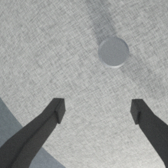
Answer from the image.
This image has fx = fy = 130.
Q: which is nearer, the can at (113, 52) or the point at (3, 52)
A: Pretty sure it's the can at (113, 52).
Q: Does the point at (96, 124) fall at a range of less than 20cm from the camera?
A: No.
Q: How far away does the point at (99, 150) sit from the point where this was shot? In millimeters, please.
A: Somewhere near 438mm.
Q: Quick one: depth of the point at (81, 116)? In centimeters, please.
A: Looks like 39.9cm.
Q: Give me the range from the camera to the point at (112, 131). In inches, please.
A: It's about 15.8in away.
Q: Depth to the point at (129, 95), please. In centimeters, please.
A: About 35.5cm.
